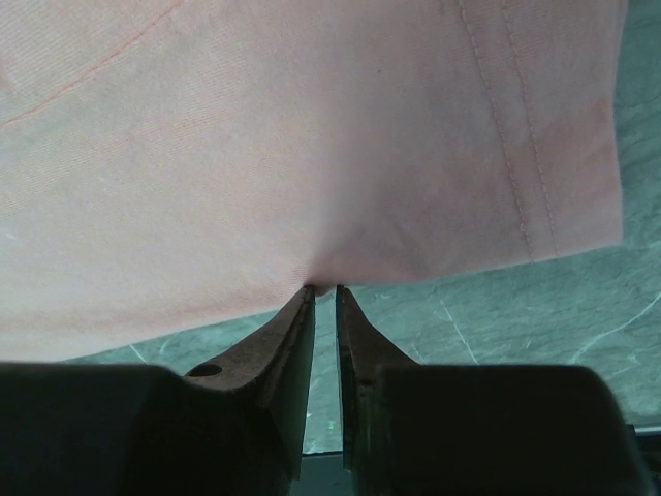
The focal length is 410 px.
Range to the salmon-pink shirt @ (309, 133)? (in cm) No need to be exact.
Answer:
11 cm
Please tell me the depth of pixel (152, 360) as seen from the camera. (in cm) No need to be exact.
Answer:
21 cm
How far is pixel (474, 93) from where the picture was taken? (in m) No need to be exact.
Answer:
0.10 m
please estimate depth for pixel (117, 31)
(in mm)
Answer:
92 mm
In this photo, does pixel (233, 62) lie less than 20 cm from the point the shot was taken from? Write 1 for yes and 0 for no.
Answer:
1
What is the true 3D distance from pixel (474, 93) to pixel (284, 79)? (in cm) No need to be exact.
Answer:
5 cm
